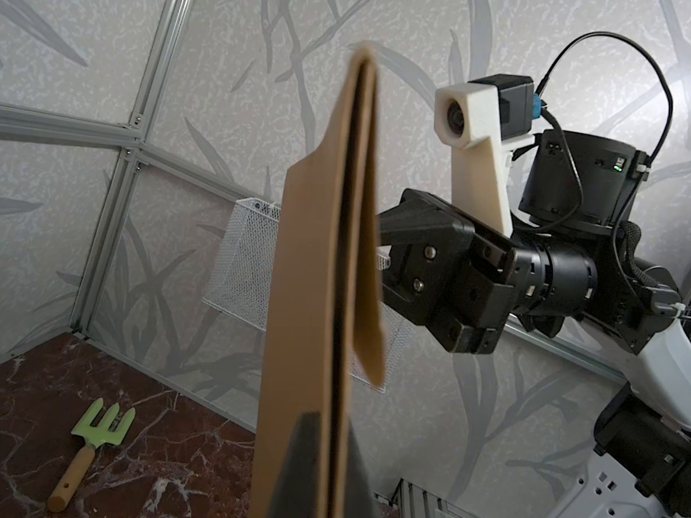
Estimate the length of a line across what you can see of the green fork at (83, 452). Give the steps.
Actual size: about 16.6 cm
Opposite edges: (47, 500), (119, 407)
Apparent size = sqrt((119 - 47)^2 + (500 - 407)^2) = 118 px
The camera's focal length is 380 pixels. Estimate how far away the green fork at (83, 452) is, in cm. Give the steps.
Depth = focal length * actual size / apparent size = 380 * 16.6 / 118 = 53.5 cm
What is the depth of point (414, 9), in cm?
68.3
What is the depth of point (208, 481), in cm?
58.5
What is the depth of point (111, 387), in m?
0.675
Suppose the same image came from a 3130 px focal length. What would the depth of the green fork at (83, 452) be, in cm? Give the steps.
Depth = focal length * actual size / apparent size = 3130 * 16.6 / 118 = 440.3 cm
